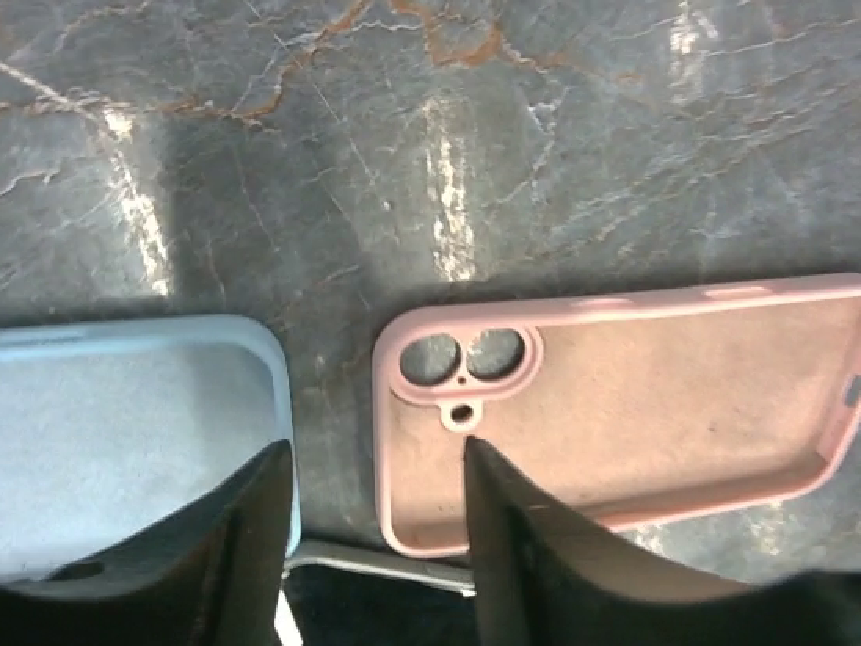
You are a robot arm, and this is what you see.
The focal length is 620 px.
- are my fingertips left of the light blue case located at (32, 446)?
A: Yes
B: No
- B
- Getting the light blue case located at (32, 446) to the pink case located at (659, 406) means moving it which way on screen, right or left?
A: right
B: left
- A
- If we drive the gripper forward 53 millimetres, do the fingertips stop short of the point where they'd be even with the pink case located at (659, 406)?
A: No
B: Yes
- A
